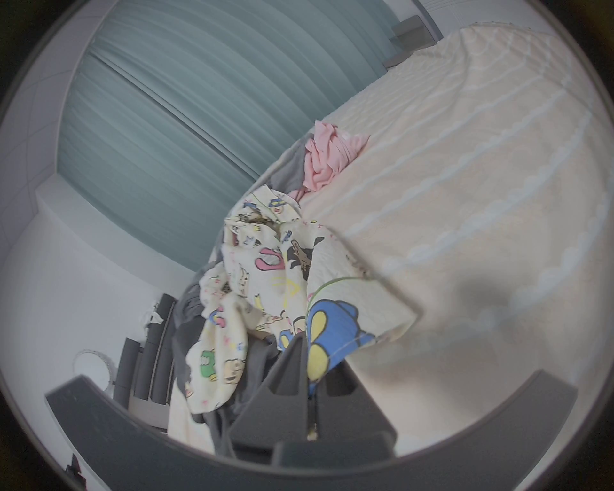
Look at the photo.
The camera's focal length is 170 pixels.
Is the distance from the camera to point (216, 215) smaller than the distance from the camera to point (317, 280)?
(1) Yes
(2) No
2
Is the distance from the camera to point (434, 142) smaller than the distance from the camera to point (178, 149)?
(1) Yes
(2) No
1
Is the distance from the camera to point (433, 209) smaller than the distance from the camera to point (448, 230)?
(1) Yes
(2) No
2
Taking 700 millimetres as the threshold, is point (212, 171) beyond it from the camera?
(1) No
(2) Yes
2
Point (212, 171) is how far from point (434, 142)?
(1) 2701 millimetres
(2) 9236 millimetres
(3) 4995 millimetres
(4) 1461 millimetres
4
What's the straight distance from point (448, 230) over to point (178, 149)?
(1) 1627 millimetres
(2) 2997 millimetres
1
